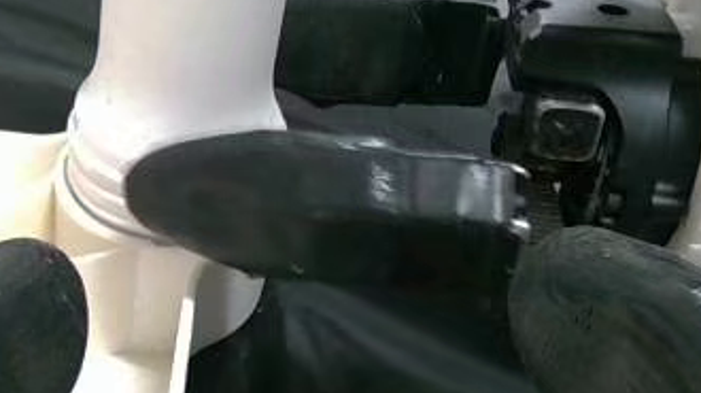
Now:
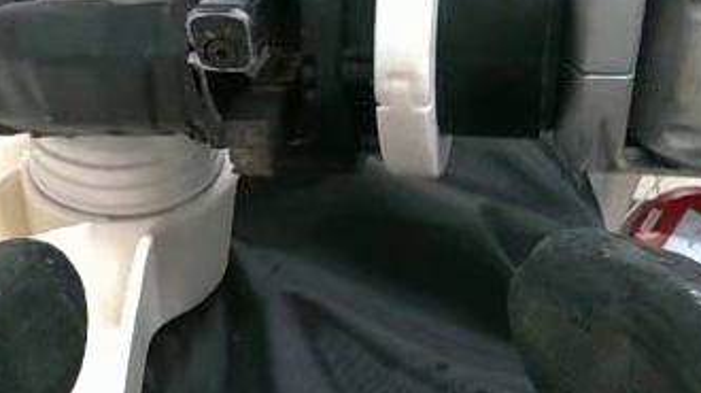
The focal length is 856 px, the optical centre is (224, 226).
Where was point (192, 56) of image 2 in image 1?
moved
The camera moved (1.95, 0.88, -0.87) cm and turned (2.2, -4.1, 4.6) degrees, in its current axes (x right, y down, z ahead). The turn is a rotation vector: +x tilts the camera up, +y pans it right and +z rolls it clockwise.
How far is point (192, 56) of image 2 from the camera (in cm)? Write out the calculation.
In image 1: it moved, so can't triangulate
Estimated depth ≈ 15.6 cm
